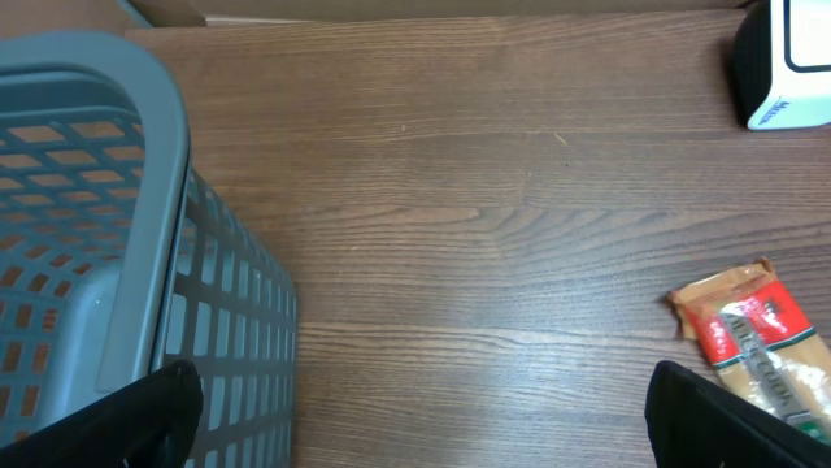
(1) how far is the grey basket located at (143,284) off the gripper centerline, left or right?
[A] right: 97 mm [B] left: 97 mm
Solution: [B]
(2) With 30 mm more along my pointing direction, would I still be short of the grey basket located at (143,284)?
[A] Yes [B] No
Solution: [A]
